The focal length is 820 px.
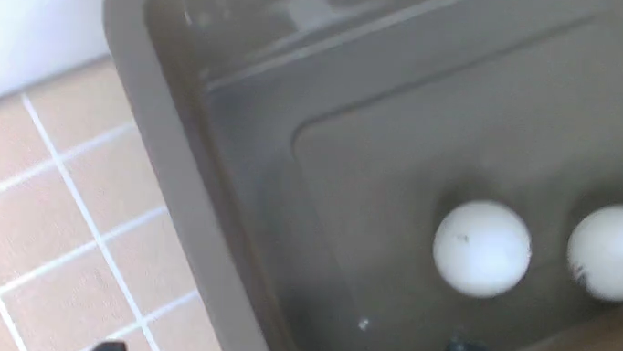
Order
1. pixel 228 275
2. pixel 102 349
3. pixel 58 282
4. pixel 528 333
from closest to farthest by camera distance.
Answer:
pixel 102 349 < pixel 228 275 < pixel 58 282 < pixel 528 333

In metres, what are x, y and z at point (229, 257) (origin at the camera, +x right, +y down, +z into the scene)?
(-0.026, 0.027, 0.266)

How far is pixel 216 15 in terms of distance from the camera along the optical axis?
0.318 meters

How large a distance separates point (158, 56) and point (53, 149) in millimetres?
99

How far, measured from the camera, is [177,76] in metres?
0.322

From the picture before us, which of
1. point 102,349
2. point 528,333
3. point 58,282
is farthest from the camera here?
point 528,333

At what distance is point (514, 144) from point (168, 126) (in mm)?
184

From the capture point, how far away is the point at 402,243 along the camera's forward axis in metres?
0.367

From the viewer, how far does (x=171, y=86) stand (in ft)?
0.930

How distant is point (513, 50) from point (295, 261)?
0.146m

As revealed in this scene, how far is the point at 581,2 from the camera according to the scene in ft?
1.338

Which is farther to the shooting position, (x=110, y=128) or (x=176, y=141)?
(x=110, y=128)

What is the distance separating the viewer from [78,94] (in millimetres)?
358

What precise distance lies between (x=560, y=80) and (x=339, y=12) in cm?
11.2

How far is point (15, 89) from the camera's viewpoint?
1.149 ft

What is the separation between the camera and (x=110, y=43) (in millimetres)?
271

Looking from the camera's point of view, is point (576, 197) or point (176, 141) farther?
point (576, 197)

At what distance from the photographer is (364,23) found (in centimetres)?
38.3

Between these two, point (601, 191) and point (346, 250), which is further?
point (601, 191)

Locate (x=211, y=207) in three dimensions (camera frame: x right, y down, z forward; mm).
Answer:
(-33, 10, 267)

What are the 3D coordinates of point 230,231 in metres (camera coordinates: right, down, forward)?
(-0.031, 0.021, 0.311)

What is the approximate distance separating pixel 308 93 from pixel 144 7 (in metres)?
0.114

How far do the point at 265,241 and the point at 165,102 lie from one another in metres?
0.105
